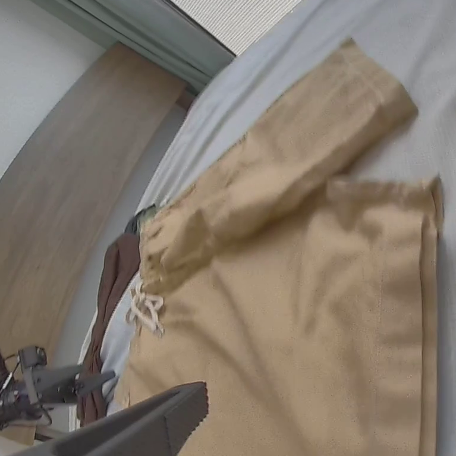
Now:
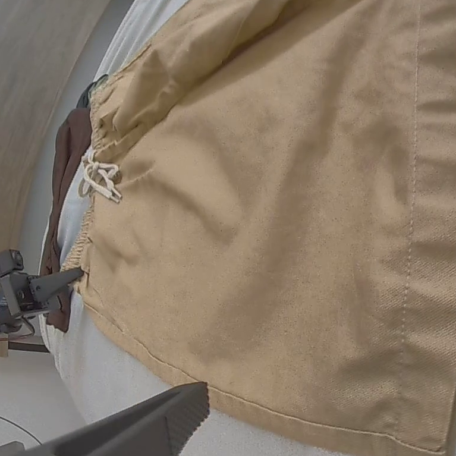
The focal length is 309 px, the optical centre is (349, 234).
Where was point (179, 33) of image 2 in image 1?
[219, 198]
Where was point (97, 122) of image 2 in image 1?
[146, 255]
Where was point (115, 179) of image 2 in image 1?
[160, 312]
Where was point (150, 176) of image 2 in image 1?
[193, 323]
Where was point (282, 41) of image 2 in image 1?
[301, 223]
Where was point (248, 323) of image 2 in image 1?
out of view
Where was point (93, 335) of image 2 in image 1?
hidden
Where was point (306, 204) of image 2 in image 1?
[319, 378]
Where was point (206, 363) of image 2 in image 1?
out of view
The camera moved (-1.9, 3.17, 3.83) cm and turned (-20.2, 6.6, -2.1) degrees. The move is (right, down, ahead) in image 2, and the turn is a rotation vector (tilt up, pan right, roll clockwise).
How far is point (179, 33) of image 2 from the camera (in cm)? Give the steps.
In image 1: (219, 198)
Lens distortion: too large to triangulate
Estimated depth ≈ 21.7 cm
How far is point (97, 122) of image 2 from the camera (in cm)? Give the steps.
In image 1: (146, 255)
Lens distortion: too large to triangulate
Estimated depth ≈ 33.6 cm
